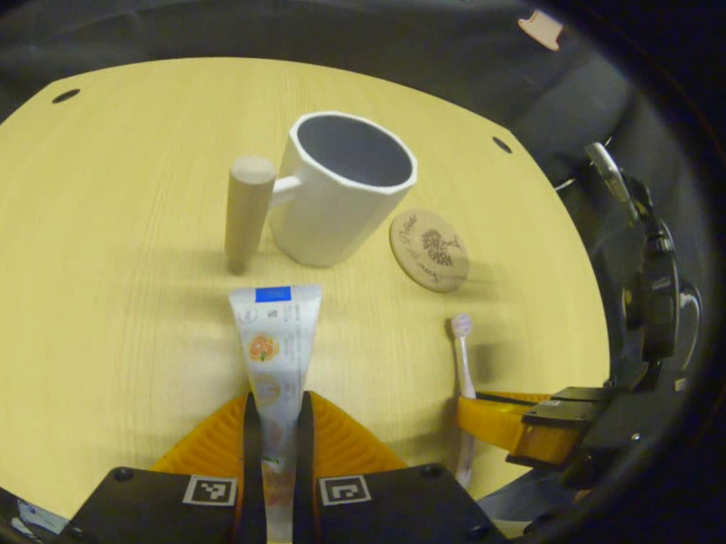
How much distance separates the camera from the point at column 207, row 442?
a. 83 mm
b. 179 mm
a
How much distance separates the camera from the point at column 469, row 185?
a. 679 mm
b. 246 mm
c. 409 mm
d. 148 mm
c
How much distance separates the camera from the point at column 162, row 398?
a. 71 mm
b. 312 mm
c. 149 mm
c
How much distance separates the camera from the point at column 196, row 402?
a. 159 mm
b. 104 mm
a
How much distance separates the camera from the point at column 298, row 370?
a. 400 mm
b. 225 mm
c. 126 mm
c
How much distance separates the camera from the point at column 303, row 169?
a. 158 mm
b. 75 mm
a
